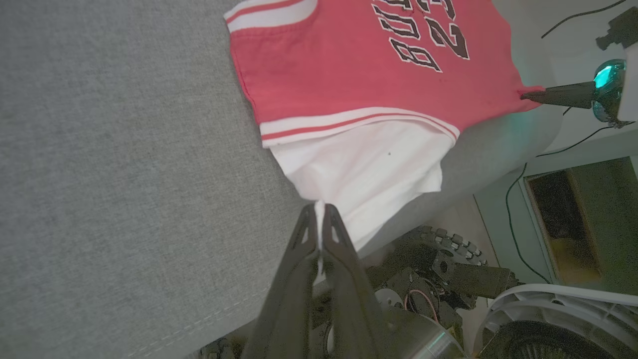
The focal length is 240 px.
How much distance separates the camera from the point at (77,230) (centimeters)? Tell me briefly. Roughly 12.1 cm.
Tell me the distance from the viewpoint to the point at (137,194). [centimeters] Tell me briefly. Roughly 13.5 cm from the viewpoint.
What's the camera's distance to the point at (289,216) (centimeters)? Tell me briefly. 17.9 cm or so.
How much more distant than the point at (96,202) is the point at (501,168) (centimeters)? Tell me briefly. Around 21.7 cm deeper.
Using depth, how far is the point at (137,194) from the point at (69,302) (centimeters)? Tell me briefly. 6.4 cm or so.
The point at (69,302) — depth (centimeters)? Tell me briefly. It's about 11.9 cm away.
